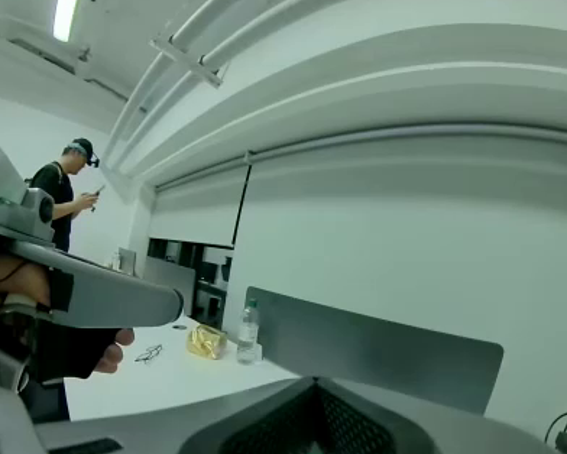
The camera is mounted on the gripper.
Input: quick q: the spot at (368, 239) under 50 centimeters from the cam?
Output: no
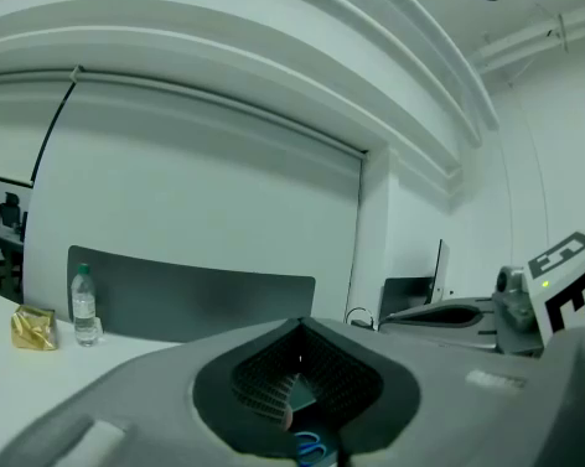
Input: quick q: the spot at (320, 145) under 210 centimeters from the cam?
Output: yes
